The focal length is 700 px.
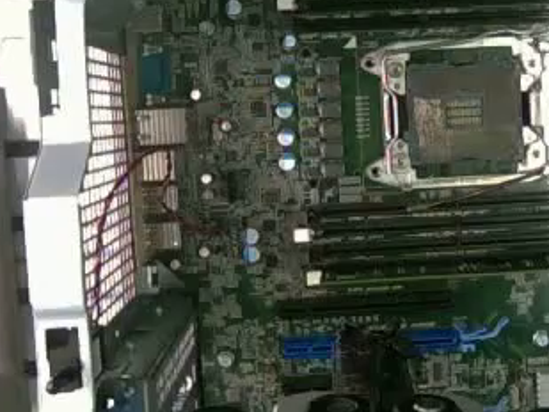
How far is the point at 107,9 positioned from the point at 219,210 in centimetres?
12.9

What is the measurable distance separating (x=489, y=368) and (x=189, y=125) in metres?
0.199

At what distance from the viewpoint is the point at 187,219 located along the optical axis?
365 millimetres

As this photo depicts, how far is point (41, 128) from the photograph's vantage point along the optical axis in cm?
22.9

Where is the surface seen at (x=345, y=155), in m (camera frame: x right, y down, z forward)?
(0.037, -0.026, 0.356)

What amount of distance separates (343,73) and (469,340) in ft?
0.491

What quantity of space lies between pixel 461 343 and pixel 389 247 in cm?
6.0

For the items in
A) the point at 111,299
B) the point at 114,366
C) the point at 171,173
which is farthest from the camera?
the point at 171,173

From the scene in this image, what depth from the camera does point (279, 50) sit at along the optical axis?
352 millimetres

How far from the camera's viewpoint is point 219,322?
0.373 meters

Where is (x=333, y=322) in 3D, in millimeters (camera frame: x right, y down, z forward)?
(31, 60, 367)

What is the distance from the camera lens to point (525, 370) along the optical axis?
0.365m

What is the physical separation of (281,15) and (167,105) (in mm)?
73

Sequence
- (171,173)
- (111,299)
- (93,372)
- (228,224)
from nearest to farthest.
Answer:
1. (93,372)
2. (111,299)
3. (171,173)
4. (228,224)

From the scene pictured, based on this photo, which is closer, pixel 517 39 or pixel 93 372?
pixel 93 372

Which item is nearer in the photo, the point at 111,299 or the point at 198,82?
the point at 111,299

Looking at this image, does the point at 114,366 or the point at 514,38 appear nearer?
the point at 114,366

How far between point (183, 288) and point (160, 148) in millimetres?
78

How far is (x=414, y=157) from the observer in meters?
0.353

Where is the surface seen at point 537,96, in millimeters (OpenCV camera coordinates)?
(133, -55, 341)

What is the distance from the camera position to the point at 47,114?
228mm

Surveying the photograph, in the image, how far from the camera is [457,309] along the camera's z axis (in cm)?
36.2

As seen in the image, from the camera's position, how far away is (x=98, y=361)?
23.2 cm
